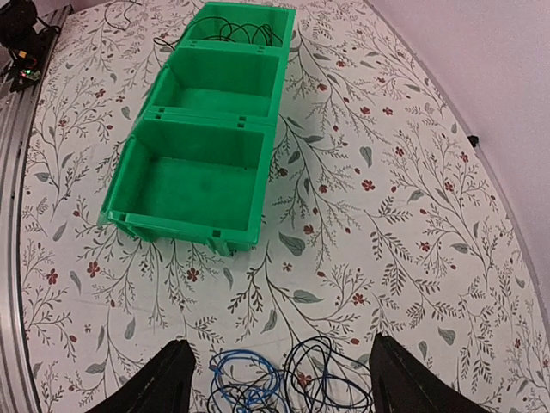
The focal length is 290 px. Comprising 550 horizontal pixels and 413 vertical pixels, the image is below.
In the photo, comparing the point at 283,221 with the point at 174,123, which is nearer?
the point at 174,123

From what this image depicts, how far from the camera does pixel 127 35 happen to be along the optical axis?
0.447 m

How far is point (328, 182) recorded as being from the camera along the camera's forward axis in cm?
35.6

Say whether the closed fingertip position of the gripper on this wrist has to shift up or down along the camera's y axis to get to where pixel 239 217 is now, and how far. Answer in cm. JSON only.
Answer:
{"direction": "up", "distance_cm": 3.8}

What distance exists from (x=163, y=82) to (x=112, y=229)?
0.198 metres

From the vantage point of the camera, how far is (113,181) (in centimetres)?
28.6

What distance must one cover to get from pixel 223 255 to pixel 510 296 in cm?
40.0

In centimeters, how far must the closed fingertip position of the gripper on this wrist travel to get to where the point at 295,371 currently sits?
21.3

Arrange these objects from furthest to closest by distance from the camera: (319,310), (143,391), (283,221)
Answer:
(283,221)
(319,310)
(143,391)

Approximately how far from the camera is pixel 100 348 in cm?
25.6

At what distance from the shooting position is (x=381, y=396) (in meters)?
0.085

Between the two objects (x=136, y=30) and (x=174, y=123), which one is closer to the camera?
(x=174, y=123)

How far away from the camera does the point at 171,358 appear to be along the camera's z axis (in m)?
0.082

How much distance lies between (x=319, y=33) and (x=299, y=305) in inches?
18.22

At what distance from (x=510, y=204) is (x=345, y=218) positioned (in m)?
0.312

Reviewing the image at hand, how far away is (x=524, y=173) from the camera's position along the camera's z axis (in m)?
0.347

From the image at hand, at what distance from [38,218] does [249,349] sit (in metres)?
0.319

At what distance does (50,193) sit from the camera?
317 mm

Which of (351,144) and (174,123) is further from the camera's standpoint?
(351,144)

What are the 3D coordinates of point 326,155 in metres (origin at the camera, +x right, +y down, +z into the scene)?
(0.066, -0.064, 0.372)

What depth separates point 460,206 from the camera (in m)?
0.362

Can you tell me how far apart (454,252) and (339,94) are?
0.281 metres

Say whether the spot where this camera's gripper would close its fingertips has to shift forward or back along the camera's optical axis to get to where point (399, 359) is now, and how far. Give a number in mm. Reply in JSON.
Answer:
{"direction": "back", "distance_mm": 19}

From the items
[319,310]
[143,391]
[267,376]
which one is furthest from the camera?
[319,310]

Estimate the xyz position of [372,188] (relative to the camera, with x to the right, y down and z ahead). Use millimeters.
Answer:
(122, -20, 359)

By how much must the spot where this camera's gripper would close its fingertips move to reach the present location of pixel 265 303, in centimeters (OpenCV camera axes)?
(-1.3, 5.1, 20.2)

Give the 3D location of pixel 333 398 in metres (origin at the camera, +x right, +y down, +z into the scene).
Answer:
(0.060, 0.204, 0.259)
